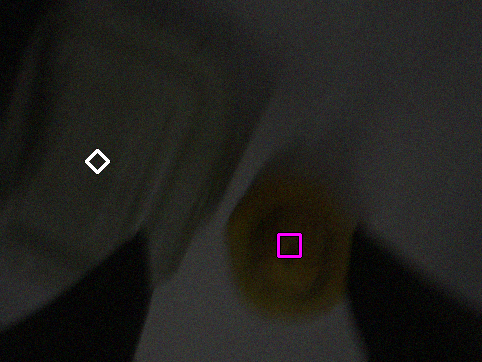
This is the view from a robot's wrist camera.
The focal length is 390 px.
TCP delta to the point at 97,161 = 0.07 metres left / 0.01 metres up / 0.07 metres forward
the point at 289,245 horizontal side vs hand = Right
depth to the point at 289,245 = 0.15 metres
